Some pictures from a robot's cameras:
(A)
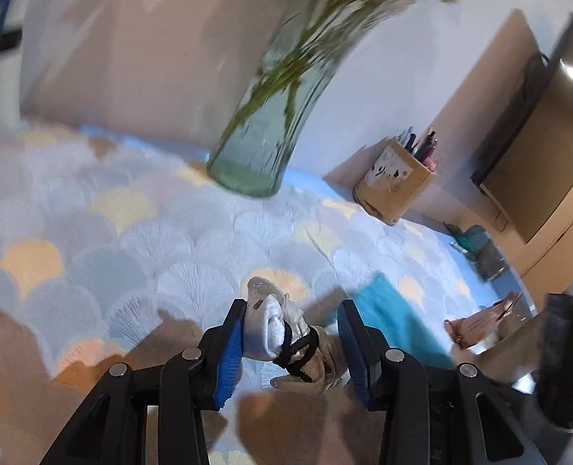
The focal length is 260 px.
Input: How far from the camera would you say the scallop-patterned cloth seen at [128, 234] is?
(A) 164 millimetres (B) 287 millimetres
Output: A
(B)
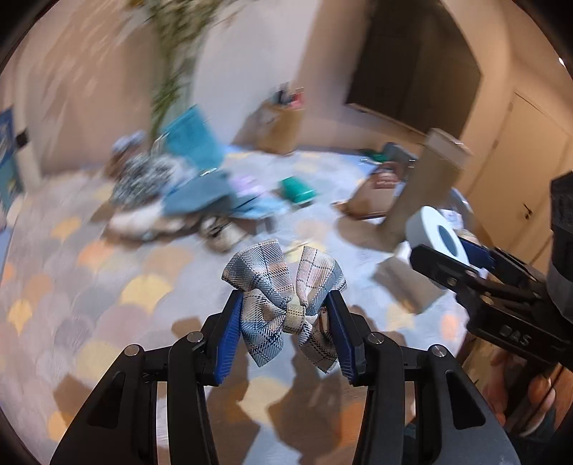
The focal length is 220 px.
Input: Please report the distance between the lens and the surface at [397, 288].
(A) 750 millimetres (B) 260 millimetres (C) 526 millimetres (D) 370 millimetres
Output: B
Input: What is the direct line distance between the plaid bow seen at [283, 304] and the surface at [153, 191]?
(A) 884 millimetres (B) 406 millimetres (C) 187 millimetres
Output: C
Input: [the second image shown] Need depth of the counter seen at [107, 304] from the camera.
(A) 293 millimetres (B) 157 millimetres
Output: B
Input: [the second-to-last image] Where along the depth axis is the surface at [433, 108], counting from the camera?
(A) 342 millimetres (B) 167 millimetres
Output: A
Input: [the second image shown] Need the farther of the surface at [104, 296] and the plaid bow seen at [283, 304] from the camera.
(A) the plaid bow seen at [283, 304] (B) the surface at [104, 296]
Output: B
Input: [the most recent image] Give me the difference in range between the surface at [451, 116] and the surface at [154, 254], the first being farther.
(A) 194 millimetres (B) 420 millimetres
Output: B
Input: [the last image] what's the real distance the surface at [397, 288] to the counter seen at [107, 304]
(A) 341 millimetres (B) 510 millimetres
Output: A
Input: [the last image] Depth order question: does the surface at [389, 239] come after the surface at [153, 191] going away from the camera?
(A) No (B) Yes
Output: B
